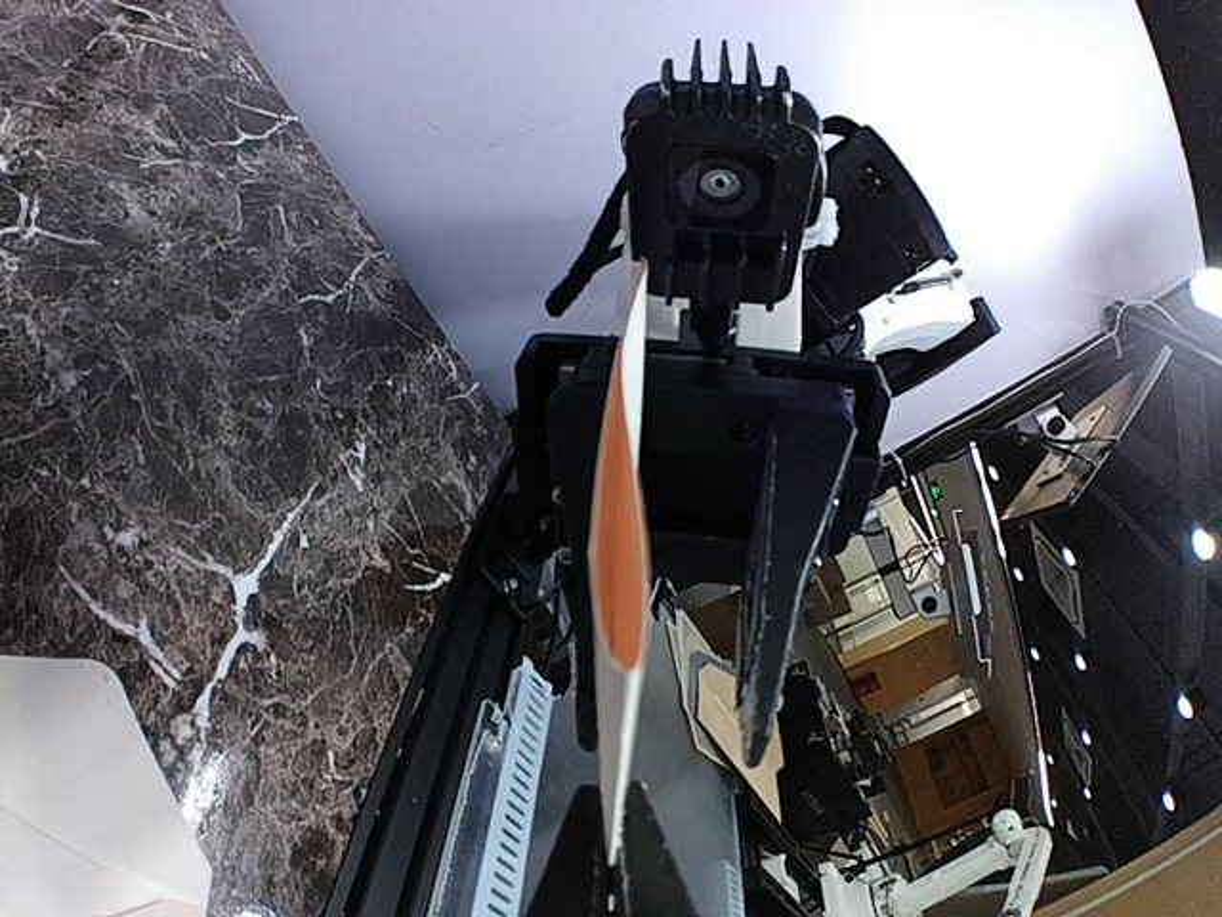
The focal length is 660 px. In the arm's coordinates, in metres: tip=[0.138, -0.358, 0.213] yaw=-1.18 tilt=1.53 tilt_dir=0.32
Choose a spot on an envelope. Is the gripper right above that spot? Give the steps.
Envelope: at (96, 835)
Going straight down, the gripper lands at: (107, 898)
Error right in the picture ≈ -0.013 m
Error up in the picture ≈ 0.018 m
Picture right, in the arm's axes = (cos(yaw), sin(yaw)) = (cos(-1.18), sin(-1.18)) = (0.381, -0.925)
Picture up, in the arm's axes = (-sin(yaw), cos(yaw)) = (0.925, 0.381)
Move = error right * picture right + error up * picture up = -0.013 * (0.381, -0.925) + 0.018 * (0.925, 0.381) = (0.012, 0.019) m
New position = tip + move = (0.138, -0.358) + (0.012, 0.019) = (0.150, -0.339) m
Length of the move = sqrt(0.012^2 + 0.019^2) = 0.022 m
Lined up (within 0.02 m)? 0.022 >= 0.02, so no
